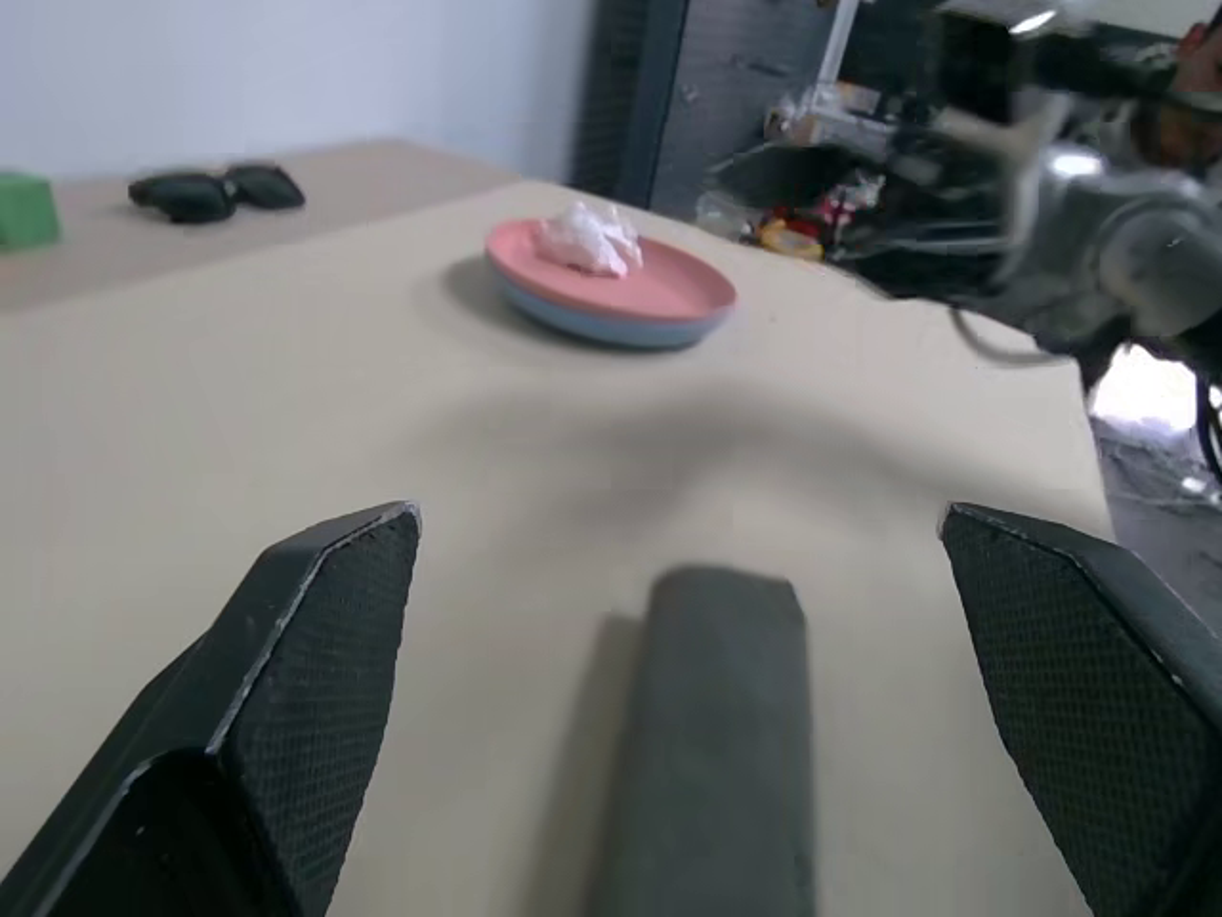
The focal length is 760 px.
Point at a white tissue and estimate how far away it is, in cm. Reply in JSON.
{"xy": [592, 239], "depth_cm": 58.2}
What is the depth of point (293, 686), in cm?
6.5
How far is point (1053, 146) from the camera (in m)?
0.30
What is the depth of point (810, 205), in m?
0.33
